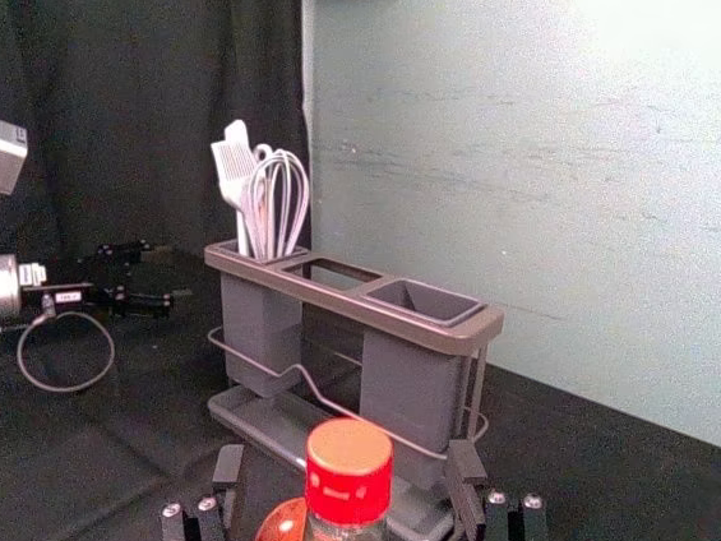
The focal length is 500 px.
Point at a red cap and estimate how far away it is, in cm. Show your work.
Pixel: (347, 451)
Endpoints: (347, 524), (350, 419)
Size in pixels = √((350 - 347)² + (524 - 419)²) = 105 px
True size ≈ 3.3 cm
Distance = focal length × true size / size in pixels = 500 × 3.3 / 105 = 15.7 cm
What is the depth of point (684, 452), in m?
0.42
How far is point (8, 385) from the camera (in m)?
0.50
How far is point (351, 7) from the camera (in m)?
0.90
